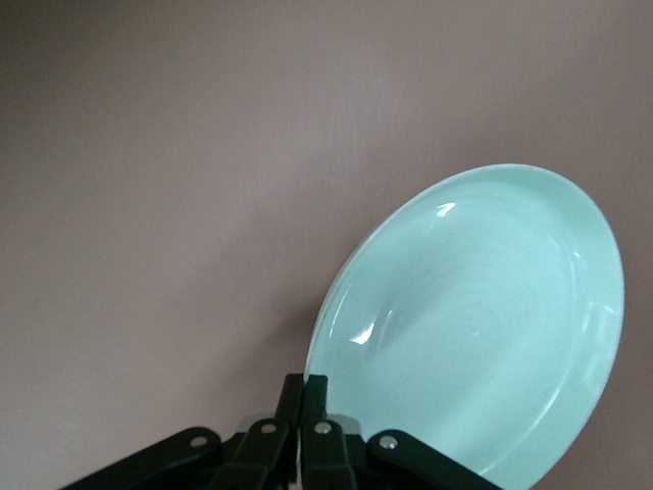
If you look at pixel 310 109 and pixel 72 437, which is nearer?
pixel 310 109

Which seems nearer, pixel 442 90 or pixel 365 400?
pixel 365 400

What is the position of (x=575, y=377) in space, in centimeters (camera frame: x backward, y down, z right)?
(-20.0, 6.5, 12.6)

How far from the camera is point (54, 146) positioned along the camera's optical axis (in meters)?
0.233

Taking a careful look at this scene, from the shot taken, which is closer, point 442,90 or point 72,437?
point 442,90

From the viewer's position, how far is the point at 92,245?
9.46 inches

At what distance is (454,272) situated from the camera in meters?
0.176

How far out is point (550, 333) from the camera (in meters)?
0.197

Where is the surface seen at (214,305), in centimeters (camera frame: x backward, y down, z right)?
(-24.5, 3.5, -7.1)

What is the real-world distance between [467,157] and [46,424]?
1.034 feet

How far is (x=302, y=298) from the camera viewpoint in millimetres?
245

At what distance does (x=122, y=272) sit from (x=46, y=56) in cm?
13.2

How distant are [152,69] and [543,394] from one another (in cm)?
28.0

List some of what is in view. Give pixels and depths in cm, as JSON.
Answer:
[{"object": "green plate", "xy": [481, 326], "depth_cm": 18.8}]

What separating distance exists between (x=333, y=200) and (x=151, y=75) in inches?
5.06

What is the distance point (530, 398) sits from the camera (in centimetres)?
20.2

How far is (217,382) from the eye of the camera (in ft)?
0.824

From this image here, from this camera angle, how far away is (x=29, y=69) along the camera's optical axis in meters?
0.228
